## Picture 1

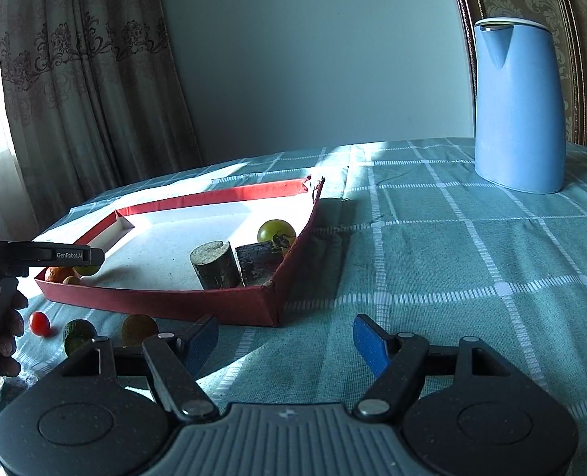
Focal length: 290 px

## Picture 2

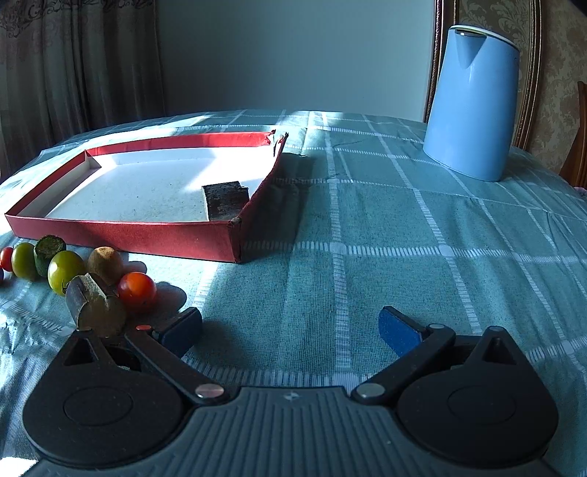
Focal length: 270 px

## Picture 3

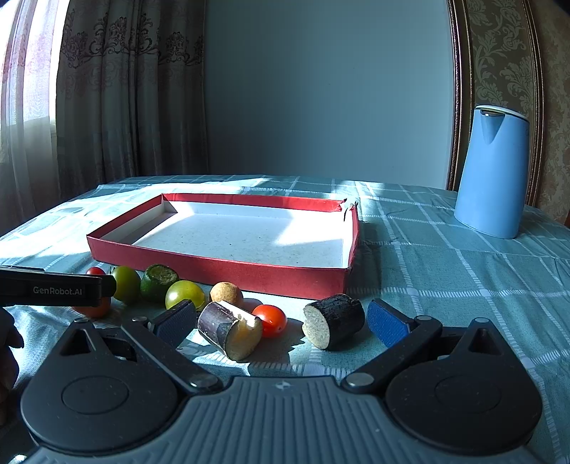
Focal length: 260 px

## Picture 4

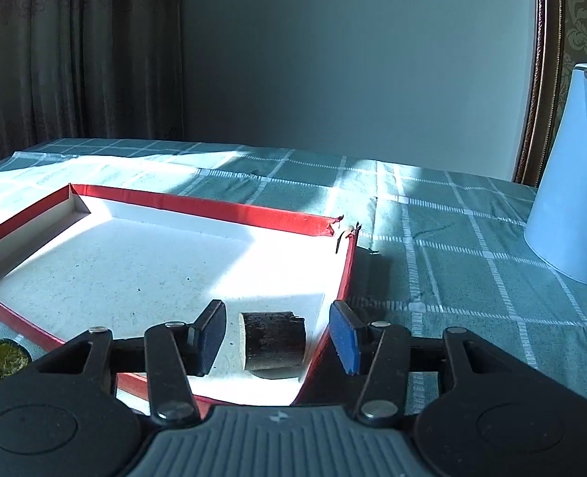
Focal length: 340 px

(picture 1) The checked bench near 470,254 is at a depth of 0.22 m.
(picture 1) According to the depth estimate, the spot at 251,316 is 0.19 m from the camera.
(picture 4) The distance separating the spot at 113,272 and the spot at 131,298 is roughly 0.04 m.
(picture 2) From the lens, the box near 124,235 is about 0.18 m away.
